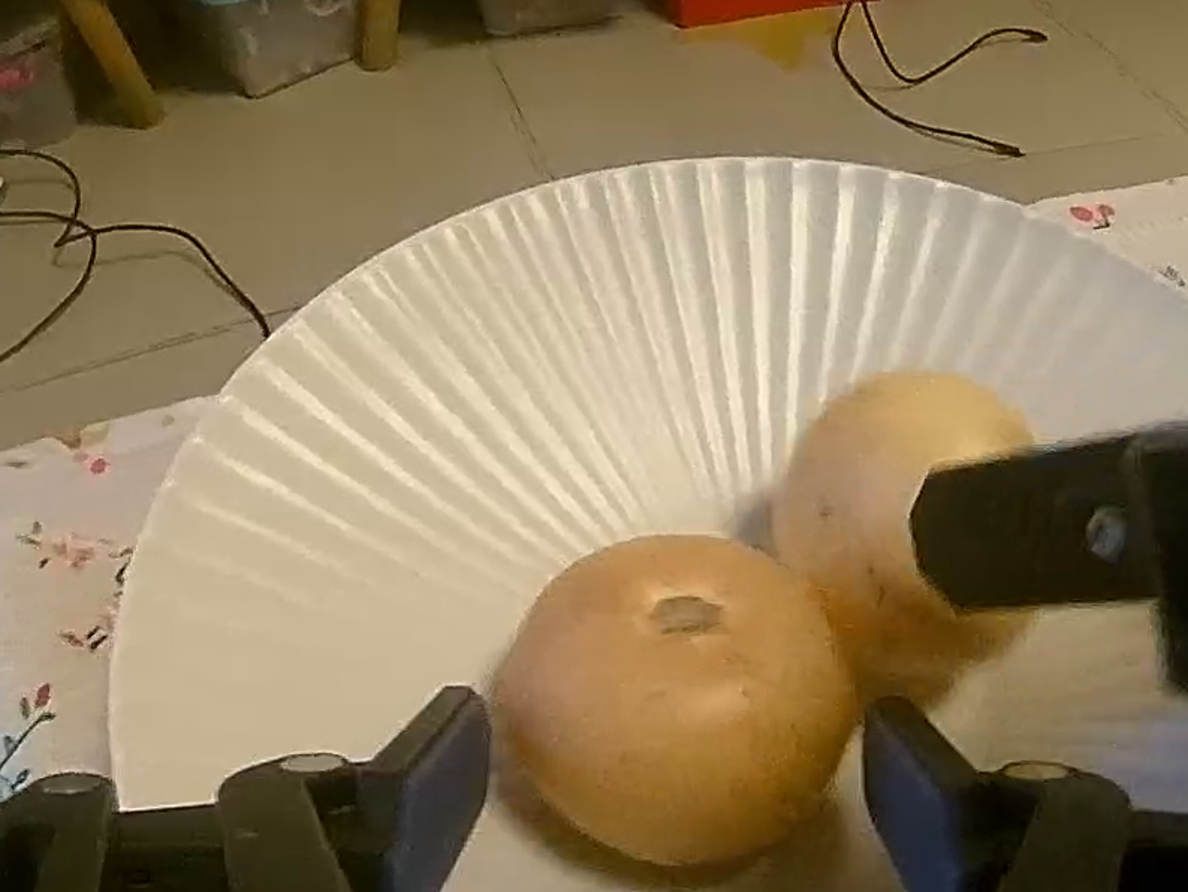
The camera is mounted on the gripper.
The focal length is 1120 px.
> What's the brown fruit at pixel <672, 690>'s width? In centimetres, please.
5
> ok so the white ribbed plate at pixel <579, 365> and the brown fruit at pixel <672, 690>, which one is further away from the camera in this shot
white ribbed plate
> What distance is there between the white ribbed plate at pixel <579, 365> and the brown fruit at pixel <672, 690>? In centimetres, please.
9
